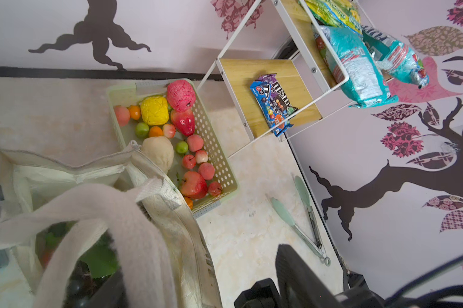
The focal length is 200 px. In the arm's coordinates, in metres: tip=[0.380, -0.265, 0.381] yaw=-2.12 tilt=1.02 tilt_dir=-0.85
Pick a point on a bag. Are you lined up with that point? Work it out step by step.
Bag: pixel (170, 282)
Where the gripper would land if lowered vertically: (124, 260)
Offset right in the picture ≈ -0.020 m (measured in the arm's xy plane; from this camera angle, the point appears right of the landing spot)
Offset up in the picture ≈ -0.006 m
Picture right, in the arm's axes = (cos(yaw), sin(yaw)) = (cos(-2.12), sin(-2.12)) = (-0.522, -0.853)
Picture up, in the arm's axes = (-sin(yaw), cos(yaw)) = (0.853, -0.522)
Move = offset right × picture right + offset up × picture up = -0.020 × (-0.522, -0.853) + (-0.006) × (0.853, -0.522) = (0.005, 0.020) m
Goal = tip + move = (0.380, -0.265) + (0.005, 0.020) = (0.385, -0.245) m
Distance to move = √(0.005² + 0.020²) = 0.021 m
Lined up (within 0.02 m)? 0.021 ≥ 0.02, so no
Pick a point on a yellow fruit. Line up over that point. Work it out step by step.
Yellow fruit: pixel (154, 105)
Where the gripper would land if lowered vertically: (124, 260)
Offset right in the picture ≈ 0.007 m
Offset up in the picture ≈ 0.294 m
Picture right, in the arm's axes = (cos(yaw), sin(yaw)) = (cos(-2.12), sin(-2.12)) = (-0.522, -0.853)
Picture up, in the arm's axes = (-sin(yaw), cos(yaw)) = (0.853, -0.522)
Move = offset right × picture right + offset up × picture up = 0.007 × (-0.522, -0.853) + 0.294 × (0.853, -0.522) = (0.247, -0.159) m
Goal = tip + move = (0.380, -0.265) + (0.247, -0.159) = (0.627, -0.424) m
Distance to move = √(0.247² + (-0.159)²) = 0.294 m
Lined up before moving (within 0.02 m)? 0.294 ≥ 0.02, so no
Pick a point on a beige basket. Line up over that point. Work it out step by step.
Beige basket: pixel (126, 95)
Where the gripper would land if lowered vertically: (124, 260)
Offset right in the picture ≈ -0.056 m
Offset up in the picture ≈ 0.298 m
Picture right, in the arm's axes = (cos(yaw), sin(yaw)) = (cos(-2.12), sin(-2.12)) = (-0.522, -0.853)
Picture up, in the arm's axes = (-sin(yaw), cos(yaw)) = (0.853, -0.522)
Move = offset right × picture right + offset up × picture up = -0.056 × (-0.522, -0.853) + 0.298 × (0.853, -0.522) = (0.283, -0.108) m
Goal = tip + move = (0.380, -0.265) + (0.283, -0.108) = (0.663, -0.373) m
Distance to move = √(0.283² + (-0.108)²) = 0.303 m
Lined up before moving (within 0.02 m)? 0.303 ≥ 0.02, so no
